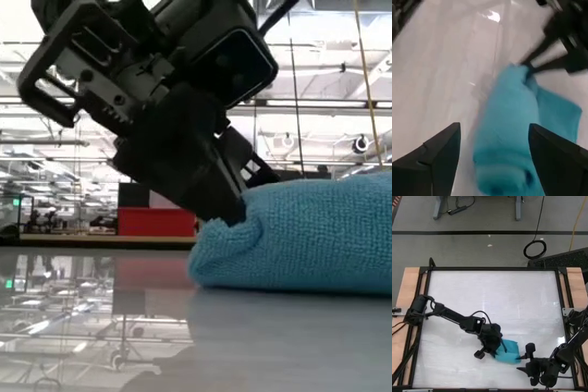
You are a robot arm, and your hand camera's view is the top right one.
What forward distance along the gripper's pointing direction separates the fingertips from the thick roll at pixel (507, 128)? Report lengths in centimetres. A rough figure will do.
About 4 cm along the axis.

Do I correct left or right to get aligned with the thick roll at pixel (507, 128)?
Hmm, right.

